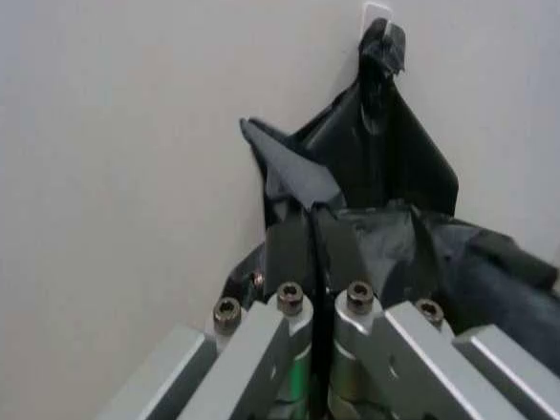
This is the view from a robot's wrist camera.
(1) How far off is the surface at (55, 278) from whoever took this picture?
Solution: About 41.4 cm.
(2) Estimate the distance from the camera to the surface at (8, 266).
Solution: About 39.9 cm.
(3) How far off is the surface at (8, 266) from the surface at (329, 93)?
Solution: About 47.7 cm.
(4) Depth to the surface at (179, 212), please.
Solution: About 44.4 cm.
